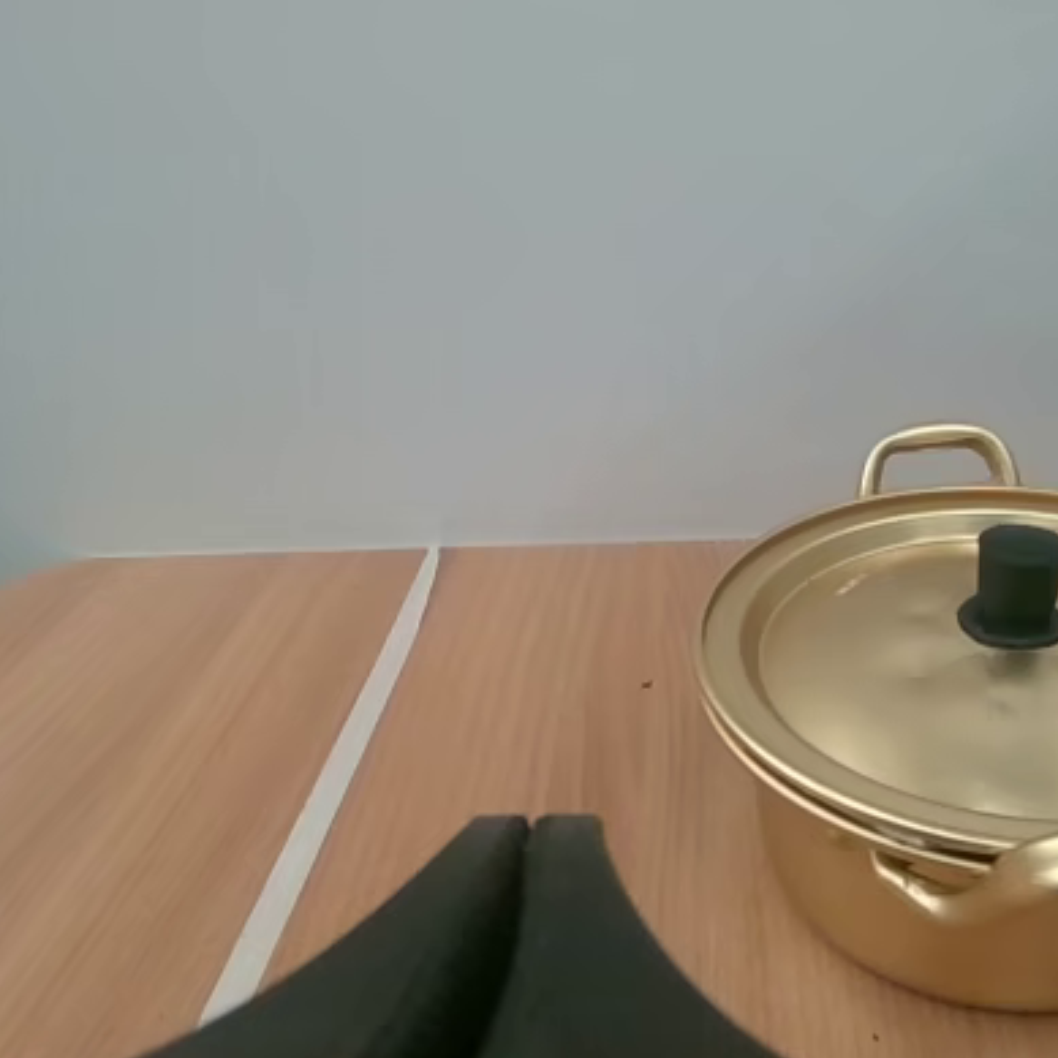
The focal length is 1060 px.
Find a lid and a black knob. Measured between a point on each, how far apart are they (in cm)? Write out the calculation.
Lid: pixel (983, 667), depth ≈ 26.5 cm
Black knob: pixel (1026, 558), depth ≈ 26.3 cm
Difference across the image ≈ 2.9 cm
Depth difference = 26.5 - 26.3 = 0.2 cm
Straight-line distance = √(difference across the image² + depth difference²) = √(2.9² + 0.2²) = 2.9 cm
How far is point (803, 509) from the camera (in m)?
0.494
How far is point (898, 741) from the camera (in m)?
0.251
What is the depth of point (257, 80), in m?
0.404
